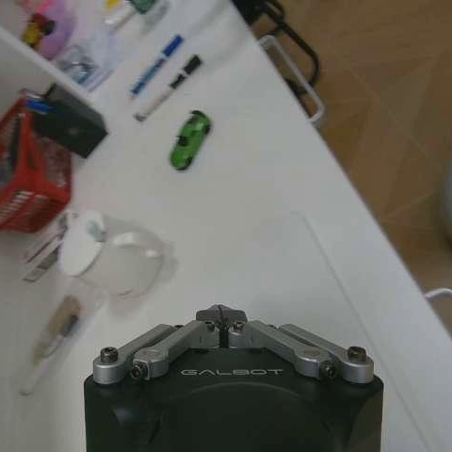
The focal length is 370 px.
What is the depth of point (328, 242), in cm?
34.7
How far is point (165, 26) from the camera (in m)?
0.700
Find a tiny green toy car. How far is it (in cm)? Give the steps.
Location: (192, 134)
Opposite edges: (174, 166), (204, 114)
Size in pixels = sqrt((204 - 174)**2 + (166 - 114)**2) = 60 px
Real size ~ 8.0 cm
Depth = focal length * real size / size in pixels = 370 * 8.0 / 60 = 49.3 cm
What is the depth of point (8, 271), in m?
0.685
